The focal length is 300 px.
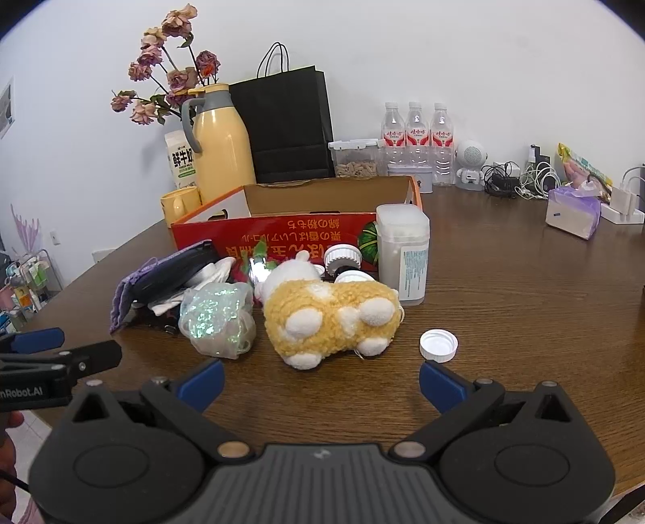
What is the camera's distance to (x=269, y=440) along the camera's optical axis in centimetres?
17.0

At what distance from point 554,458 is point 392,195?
0.505 m

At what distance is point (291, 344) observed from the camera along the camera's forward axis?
0.201m

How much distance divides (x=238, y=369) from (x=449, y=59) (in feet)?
2.741

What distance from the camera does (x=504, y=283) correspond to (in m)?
0.291

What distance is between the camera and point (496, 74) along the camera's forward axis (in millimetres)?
536

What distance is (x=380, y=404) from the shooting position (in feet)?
0.615

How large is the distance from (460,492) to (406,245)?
8.73 inches

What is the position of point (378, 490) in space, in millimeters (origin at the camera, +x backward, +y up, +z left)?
(-44, -35, -10)

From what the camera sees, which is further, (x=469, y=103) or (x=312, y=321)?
(x=469, y=103)

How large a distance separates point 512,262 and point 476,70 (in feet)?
1.975

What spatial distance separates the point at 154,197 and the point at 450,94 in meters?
1.023

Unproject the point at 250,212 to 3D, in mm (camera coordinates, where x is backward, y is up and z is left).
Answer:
(-580, 159, 147)

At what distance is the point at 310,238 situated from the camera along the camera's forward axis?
1.095 ft

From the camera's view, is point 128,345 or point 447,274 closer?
point 128,345

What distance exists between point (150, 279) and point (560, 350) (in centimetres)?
37.5

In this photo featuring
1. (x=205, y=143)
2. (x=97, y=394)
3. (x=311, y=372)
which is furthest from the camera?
(x=205, y=143)

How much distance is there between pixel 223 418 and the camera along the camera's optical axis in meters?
0.187

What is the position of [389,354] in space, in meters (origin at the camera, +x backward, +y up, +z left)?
(-0.227, -0.049, -0.052)

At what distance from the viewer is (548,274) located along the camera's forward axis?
29.6 centimetres

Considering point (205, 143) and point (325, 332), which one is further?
point (205, 143)

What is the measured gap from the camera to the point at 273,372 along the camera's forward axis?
22.4 cm

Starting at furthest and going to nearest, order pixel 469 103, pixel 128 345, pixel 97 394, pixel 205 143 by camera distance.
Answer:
pixel 469 103 → pixel 205 143 → pixel 128 345 → pixel 97 394
